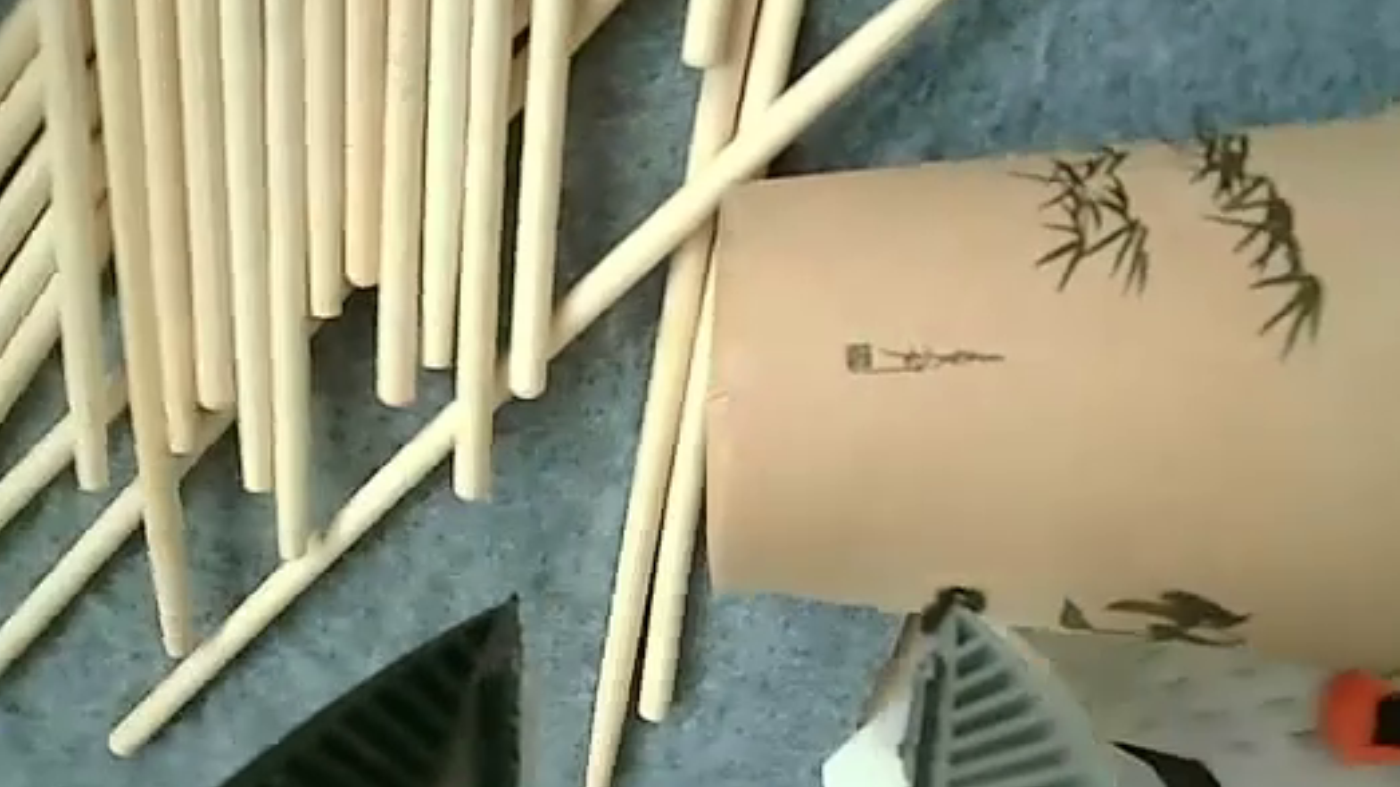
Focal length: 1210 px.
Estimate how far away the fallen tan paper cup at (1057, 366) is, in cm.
14.8
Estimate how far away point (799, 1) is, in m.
0.16
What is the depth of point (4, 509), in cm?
20.3
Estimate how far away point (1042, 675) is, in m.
0.11
